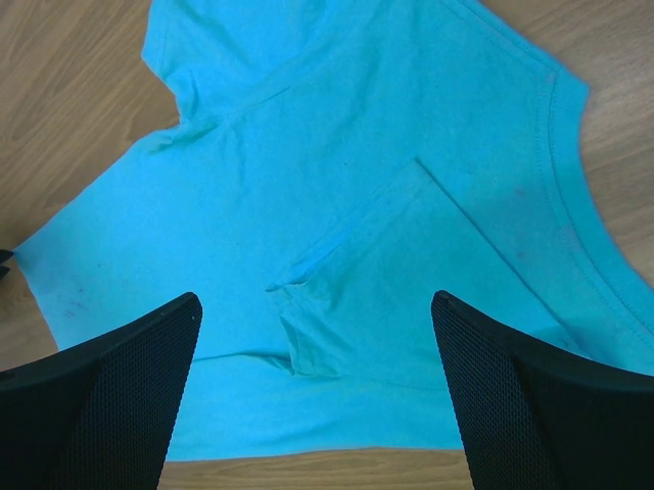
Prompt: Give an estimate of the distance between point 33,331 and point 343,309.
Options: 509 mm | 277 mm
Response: 509 mm

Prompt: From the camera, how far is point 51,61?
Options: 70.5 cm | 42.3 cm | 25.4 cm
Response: 42.3 cm

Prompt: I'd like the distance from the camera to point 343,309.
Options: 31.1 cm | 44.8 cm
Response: 31.1 cm

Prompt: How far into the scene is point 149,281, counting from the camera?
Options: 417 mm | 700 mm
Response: 417 mm

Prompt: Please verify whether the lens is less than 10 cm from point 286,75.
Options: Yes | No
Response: No

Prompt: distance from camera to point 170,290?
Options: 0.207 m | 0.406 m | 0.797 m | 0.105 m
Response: 0.406 m

